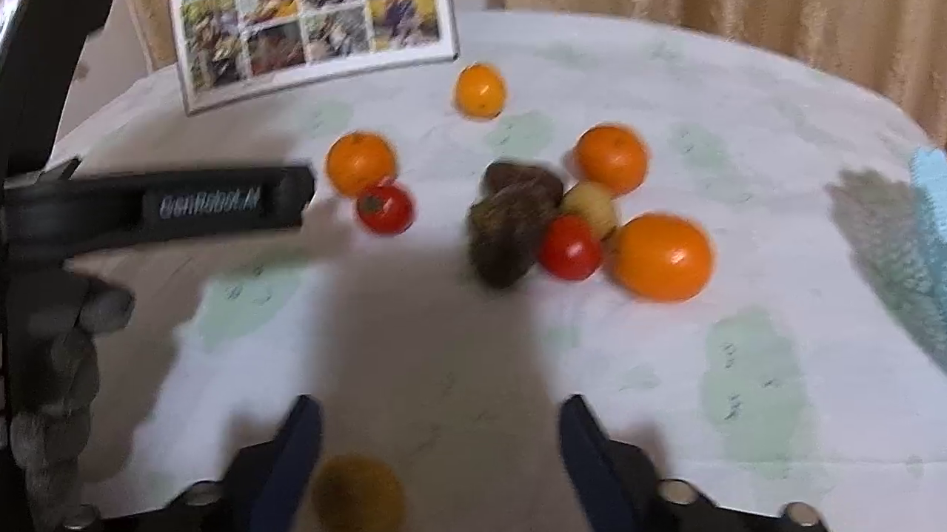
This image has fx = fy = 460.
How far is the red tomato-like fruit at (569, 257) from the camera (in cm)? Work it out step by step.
Real size ≈ 2.6 cm
Endpoints: (561, 278), (585, 220)
Size in the image = √((585 − 561)² + (278 − 220)²) = 63 px
Depth = focal length × real size / size in the image = 460 × 2.6 / 63 = 19.0 cm
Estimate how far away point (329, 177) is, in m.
0.24
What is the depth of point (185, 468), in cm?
14.1
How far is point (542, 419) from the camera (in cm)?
14.4
